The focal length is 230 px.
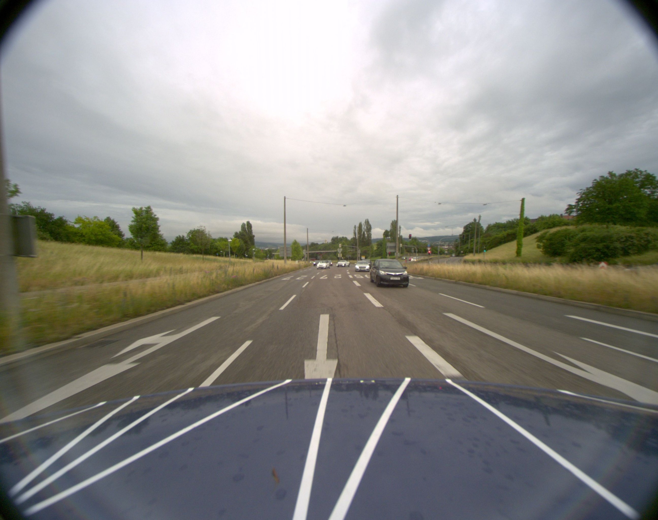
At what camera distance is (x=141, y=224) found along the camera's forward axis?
20.7 meters

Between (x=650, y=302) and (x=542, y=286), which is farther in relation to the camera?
(x=542, y=286)

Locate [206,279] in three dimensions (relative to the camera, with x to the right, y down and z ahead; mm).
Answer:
(-6191, 824, 11581)

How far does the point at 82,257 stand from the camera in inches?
678

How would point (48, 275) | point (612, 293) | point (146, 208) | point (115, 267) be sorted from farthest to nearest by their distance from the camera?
point (146, 208) > point (115, 267) > point (48, 275) > point (612, 293)

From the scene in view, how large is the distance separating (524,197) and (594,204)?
11.8m

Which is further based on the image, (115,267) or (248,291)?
(115,267)

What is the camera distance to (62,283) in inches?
419

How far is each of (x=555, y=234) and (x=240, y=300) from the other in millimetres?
43107

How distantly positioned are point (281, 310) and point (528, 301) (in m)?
9.40

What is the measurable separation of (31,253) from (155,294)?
3179 mm

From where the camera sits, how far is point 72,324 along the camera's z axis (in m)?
5.06

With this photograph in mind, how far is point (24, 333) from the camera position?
4457mm

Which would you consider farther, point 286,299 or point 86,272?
point 86,272

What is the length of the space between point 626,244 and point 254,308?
131 ft

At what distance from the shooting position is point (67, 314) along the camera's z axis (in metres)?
5.21

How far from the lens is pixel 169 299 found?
26.9ft

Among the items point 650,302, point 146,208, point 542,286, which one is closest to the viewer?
point 650,302

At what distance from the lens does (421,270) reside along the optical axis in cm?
2205

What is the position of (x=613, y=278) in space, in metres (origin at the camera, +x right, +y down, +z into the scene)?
(10.06, 0.56, 8.22)

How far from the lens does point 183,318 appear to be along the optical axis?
708 cm

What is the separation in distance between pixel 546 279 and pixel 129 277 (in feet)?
75.8

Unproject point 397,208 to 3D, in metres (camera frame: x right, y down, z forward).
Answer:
(10.76, -8.67, 37.23)
